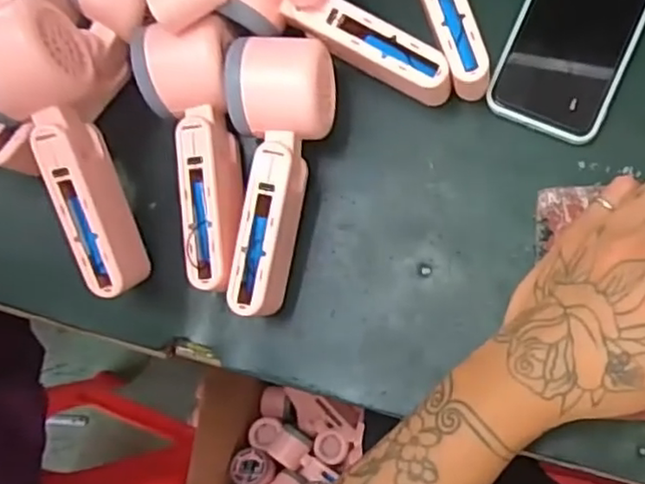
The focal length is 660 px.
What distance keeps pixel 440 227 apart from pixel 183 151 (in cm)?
16.1

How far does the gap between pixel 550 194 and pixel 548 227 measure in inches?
0.73

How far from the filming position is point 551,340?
0.302 m

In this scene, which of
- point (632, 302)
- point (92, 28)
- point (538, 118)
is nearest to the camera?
point (632, 302)

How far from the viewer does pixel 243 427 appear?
105.3cm

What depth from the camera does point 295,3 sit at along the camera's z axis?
416mm

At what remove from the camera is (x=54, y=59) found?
0.409 meters

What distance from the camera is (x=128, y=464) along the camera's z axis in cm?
92.0

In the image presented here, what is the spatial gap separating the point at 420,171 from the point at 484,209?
0.050m

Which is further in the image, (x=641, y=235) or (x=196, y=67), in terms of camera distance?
(x=196, y=67)

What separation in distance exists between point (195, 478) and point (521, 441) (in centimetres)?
71.4

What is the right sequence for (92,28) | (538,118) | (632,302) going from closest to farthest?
(632,302)
(538,118)
(92,28)

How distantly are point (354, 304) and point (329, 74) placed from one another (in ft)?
0.471

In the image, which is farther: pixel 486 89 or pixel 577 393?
pixel 486 89

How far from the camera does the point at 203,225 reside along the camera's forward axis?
418mm

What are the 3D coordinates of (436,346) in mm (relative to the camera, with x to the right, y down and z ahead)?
(74, 68, 411)

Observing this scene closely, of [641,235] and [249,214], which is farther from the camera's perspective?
[249,214]

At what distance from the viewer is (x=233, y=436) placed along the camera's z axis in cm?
102.5

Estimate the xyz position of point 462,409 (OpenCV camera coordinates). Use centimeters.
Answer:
(7.1, 8.5, 31.9)

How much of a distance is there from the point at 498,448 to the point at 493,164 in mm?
183

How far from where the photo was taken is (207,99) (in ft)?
1.418

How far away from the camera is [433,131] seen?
16.88 inches

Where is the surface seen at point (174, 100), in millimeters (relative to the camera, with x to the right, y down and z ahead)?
(-84, -83, 432)
